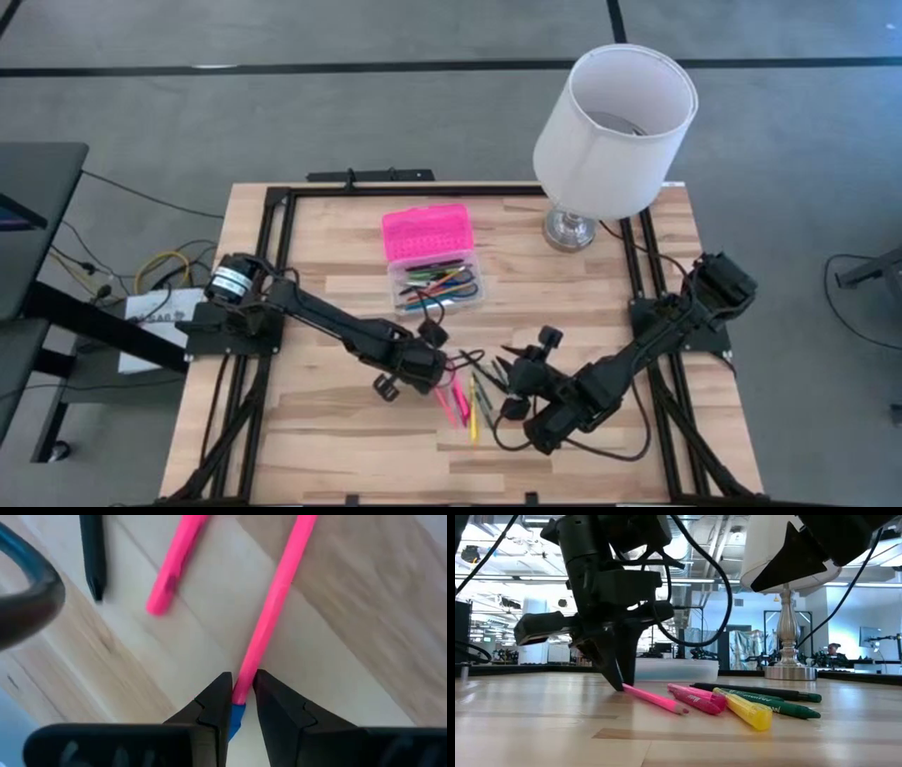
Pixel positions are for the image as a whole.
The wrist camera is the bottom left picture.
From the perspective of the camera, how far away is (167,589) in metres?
0.090

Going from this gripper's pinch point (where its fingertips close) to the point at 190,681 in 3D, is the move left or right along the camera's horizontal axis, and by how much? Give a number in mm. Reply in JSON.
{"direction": "left", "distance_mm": 25}

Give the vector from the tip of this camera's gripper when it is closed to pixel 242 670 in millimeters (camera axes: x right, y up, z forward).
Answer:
(-3, 8, -16)

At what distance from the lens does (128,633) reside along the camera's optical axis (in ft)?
0.333

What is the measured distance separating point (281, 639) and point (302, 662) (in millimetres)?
11

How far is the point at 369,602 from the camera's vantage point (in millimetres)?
76

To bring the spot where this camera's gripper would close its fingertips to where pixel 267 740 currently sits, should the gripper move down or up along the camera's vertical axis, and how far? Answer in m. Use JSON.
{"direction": "down", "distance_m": 0.019}

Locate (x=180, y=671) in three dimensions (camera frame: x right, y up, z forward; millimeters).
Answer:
(-20, -12, 101)

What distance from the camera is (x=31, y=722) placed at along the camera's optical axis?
5.20 inches

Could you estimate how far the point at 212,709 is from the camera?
0.221ft

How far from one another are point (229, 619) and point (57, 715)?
11.5 cm

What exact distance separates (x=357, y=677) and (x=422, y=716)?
28mm

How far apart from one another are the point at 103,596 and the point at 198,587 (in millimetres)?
45

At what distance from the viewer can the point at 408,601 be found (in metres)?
0.074

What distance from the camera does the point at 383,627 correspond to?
0.256ft

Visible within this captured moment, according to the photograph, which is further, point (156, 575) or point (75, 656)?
point (75, 656)

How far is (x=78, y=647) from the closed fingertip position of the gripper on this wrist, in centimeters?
8.4

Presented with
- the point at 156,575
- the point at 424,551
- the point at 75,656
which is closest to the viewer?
the point at 424,551

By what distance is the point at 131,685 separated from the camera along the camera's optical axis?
10.9 cm

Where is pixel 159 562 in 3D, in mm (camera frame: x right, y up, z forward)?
(-25, 31, 88)

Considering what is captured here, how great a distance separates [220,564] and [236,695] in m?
0.053

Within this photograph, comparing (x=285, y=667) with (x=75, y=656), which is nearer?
(x=285, y=667)

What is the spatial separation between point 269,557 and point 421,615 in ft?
0.179

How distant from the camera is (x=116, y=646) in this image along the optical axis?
0.105 meters

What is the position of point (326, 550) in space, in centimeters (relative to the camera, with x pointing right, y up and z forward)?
(3.3, 3.0, 7.3)

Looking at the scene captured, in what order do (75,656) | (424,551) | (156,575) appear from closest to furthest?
(424,551) → (156,575) → (75,656)

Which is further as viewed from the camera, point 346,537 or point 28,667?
point 28,667
